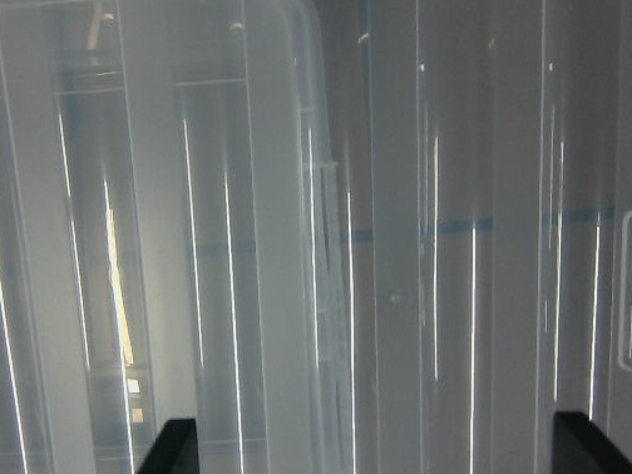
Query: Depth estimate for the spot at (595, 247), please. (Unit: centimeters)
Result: ~48.0 cm
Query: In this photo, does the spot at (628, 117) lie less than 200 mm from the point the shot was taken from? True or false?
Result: false
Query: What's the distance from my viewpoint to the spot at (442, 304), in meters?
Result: ~0.494 m
